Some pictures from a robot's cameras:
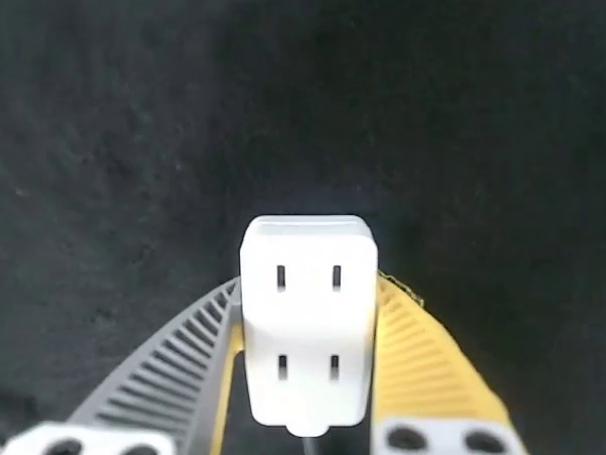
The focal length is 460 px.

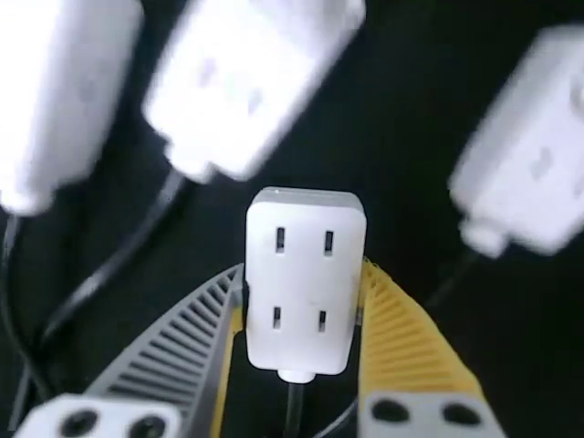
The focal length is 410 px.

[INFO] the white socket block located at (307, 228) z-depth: 109 mm
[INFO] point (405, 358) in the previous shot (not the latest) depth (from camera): 96 mm
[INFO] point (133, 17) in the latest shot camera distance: 93 mm
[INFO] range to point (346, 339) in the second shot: 122 mm
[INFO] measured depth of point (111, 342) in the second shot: 133 mm
